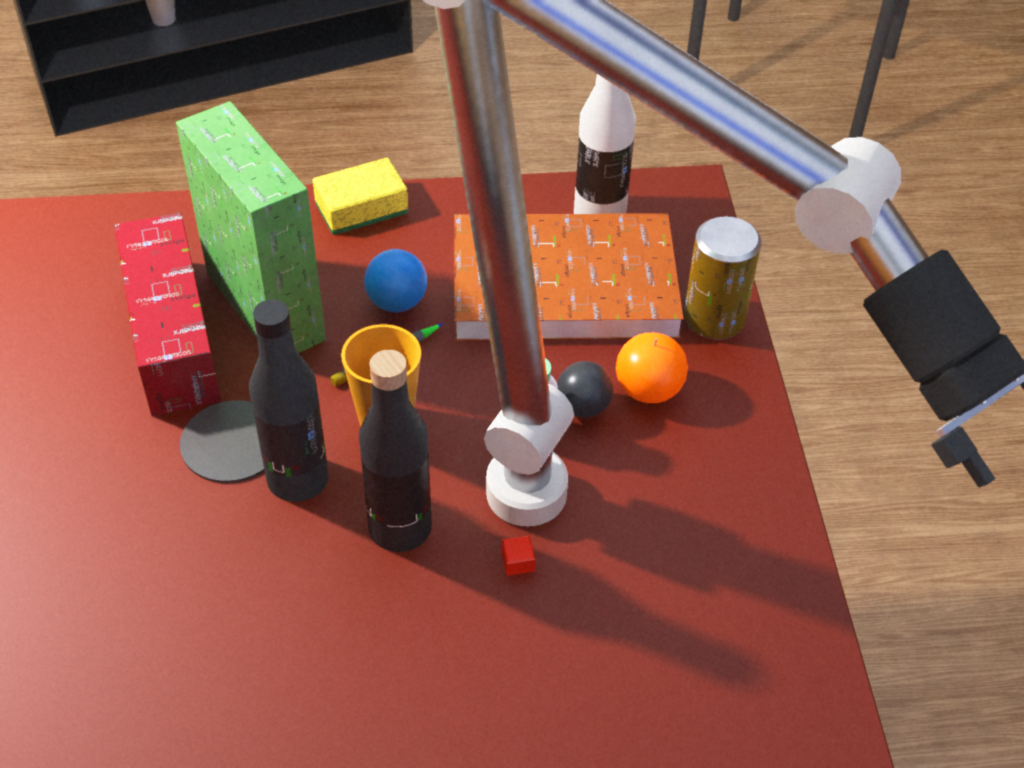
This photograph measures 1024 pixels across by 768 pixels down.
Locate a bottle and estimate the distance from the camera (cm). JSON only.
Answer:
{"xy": [395, 459], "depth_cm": 121.7}

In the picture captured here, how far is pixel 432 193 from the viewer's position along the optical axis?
5.405 ft

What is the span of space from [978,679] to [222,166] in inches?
60.18

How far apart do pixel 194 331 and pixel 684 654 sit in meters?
0.566

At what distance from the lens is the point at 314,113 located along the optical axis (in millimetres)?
3167

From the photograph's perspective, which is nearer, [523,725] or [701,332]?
[523,725]

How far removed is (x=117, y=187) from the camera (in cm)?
299.6

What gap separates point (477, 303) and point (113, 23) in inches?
77.51

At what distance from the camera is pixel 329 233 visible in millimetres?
1601

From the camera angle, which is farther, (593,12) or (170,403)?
(170,403)

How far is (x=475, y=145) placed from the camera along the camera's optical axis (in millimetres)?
1041

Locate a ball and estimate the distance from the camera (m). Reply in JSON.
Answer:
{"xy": [586, 388], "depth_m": 1.390}

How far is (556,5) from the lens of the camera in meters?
0.949

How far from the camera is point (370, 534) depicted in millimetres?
1330

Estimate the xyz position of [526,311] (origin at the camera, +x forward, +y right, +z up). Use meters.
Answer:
(1.162, 0.012, 0.059)

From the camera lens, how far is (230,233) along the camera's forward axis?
1.403 m

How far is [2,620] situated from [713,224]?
777 mm

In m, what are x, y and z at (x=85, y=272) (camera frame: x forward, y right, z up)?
(1.554, -0.467, 0.122)

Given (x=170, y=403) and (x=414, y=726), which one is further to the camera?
(x=170, y=403)
